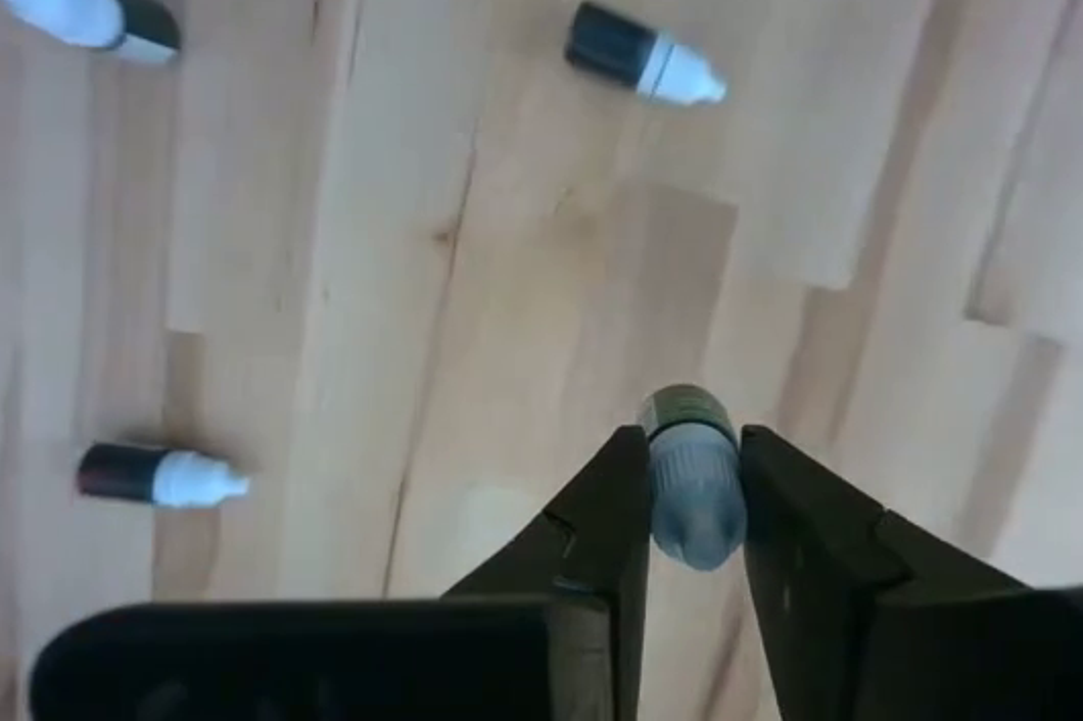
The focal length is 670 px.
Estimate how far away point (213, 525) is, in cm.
23.7
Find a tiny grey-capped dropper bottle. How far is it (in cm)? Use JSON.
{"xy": [697, 517], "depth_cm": 9.3}
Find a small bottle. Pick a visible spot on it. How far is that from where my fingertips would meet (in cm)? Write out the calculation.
Where the fingertips would meet: at (706, 462), depth ≈ 10.9 cm
Small bottle: at (180, 478), depth ≈ 21.6 cm
Forward = object depth - fingertip depth = 21.6 - 10.9 = 10.7 cm
Right of the fingertips ≈ -16.2 cm
Down from the fingertips ≈ 2.4 cm
Total distance = sqrt(forward^2 + right^2 + down^2) = sqrt(10.7^2 + (-16.2)^2 + 2.4^2) = 19.6 cm
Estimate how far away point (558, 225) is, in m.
0.219
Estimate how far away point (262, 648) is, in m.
0.035
